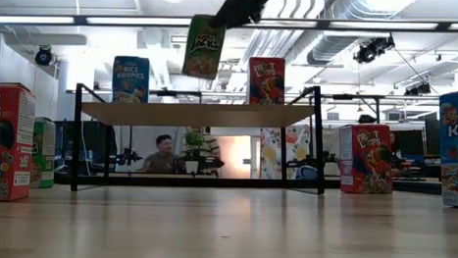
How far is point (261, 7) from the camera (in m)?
0.646
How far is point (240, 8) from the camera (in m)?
0.607
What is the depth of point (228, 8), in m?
0.624
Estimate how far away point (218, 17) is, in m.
0.635
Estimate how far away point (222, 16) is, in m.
0.630
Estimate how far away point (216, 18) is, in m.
0.637
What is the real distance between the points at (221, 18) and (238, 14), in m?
0.037
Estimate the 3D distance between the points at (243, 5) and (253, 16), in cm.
14.2
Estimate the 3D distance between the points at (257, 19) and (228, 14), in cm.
9.9
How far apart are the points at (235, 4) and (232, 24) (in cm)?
5.8
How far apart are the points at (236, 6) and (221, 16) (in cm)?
3.5
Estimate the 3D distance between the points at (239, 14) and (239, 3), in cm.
2.4
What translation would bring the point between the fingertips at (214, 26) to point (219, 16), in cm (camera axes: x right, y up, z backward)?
0.7, 1.0, 3.2
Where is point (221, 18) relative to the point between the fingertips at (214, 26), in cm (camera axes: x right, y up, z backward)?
1.1, 0.6, 3.3
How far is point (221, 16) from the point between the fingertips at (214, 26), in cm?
3.7
